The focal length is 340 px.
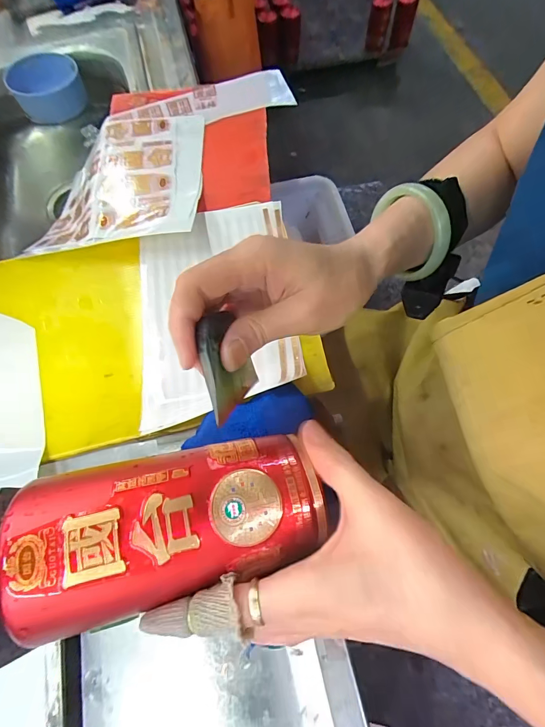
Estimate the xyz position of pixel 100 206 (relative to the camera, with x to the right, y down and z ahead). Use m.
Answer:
(-0.203, -0.186, 0.409)

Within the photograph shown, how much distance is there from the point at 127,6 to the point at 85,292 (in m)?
0.605

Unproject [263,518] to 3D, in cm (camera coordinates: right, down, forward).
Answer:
(-0.5, 8.5, 18.7)

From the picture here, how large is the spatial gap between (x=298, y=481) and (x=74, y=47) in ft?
2.572

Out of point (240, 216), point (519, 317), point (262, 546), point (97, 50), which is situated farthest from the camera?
point (97, 50)

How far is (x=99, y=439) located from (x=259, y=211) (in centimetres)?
29.9

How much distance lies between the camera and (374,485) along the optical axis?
0.184 metres

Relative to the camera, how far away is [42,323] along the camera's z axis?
0.368 metres

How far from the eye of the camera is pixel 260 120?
0.466 m

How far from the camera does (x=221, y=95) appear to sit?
1.612 ft

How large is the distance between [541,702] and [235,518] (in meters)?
0.154

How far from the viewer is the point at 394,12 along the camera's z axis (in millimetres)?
1616

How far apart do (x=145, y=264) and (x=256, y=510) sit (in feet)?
0.969

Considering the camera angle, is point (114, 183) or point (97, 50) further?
point (97, 50)

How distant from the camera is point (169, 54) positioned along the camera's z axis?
554 millimetres

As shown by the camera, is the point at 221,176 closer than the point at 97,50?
Yes

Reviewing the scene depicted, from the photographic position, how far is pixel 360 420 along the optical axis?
1.340 feet

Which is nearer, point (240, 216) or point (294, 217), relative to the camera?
point (240, 216)

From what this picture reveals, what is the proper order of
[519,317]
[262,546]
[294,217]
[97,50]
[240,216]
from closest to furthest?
[519,317] → [262,546] → [240,216] → [97,50] → [294,217]

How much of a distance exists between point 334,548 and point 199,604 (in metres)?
0.076

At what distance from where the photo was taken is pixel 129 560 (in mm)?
170

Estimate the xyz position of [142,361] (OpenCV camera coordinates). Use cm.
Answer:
(-13.3, -0.2, 35.3)

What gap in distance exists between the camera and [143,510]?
0.584 ft
